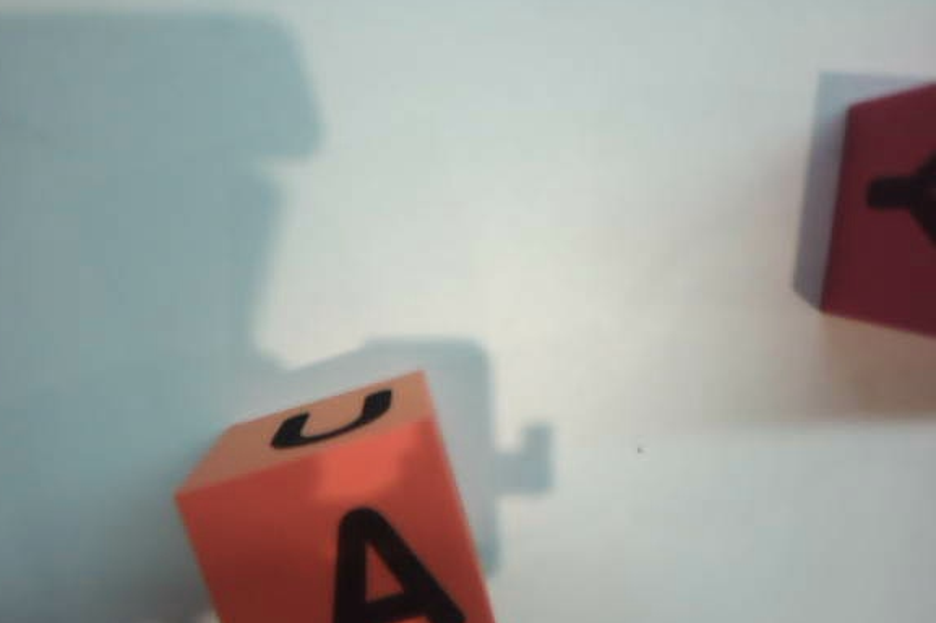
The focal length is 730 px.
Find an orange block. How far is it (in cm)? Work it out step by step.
Pixel: (333, 544)
Opposite edges: (206, 588), (462, 509)
Size in the image = sqrt((462 - 206)^2 + (588 - 509)^2) = 268 px
True size ≈ 5.3 cm
Depth = focal length * true size / size in the image = 730 * 5.3 / 268 = 14.4 cm
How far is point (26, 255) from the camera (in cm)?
18.1
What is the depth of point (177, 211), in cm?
18.0
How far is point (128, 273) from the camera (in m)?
0.18
